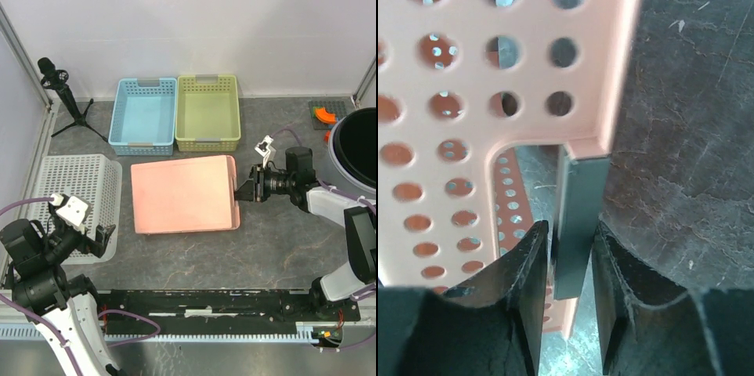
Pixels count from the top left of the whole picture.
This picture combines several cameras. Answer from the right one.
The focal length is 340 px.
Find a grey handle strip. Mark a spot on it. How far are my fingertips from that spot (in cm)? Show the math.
Where the fingertips would meet: pixel (569, 227), depth ≈ 15.0 cm
Grey handle strip: pixel (581, 211), depth ≈ 12.5 cm
Ahead = object depth − fingertip depth = 12.5 − 15.0 = -2.5 cm
Right of the fingertips ≈ 0.5 cm
Down from the fingertips ≈ -0.8 cm
Straight-line distance = √(ahead² + right² + down²) = √((-2.5)² + 0.5² + (-0.8)²) = 2.7 cm
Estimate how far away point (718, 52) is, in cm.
20.7
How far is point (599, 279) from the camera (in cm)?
11.6
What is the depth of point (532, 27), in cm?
9.5
